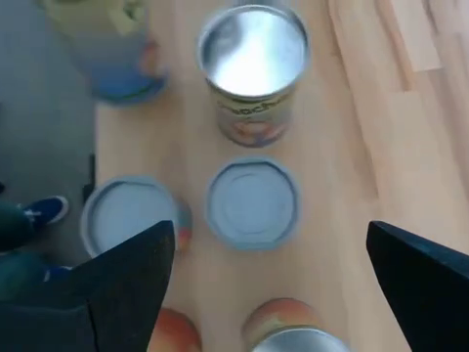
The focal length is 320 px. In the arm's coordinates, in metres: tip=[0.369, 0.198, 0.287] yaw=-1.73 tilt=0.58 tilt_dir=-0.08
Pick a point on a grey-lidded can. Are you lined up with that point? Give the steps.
Grey-lidded can: pixel (251, 203)
Spot straight below the gripper: (269, 239)
Error right in the image ≈ -0.012 m
Error up in the image ≈ 0.023 m
Image right, in the arm's axes = (cos(yaw), sin(yaw)) = (cos(-1.73), sin(-1.73)) = (-0.159, -0.987)
Image up, in the arm's axes = (-sin(yaw), cos(yaw)) = (0.987, -0.159)
Move = error right × image right + error up × image up = -0.012 × (-0.159, -0.987) + 0.023 × (0.987, -0.159) = (0.025, 0.008) m
New position = tip + move = (0.369, 0.198) + (0.025, 0.008) = (0.394, 0.206) m
Distance to move = √(0.025² + 0.008²) = 0.026 m
Lined up (within 0.02 m)? 0.026 ≥ 0.02, so no
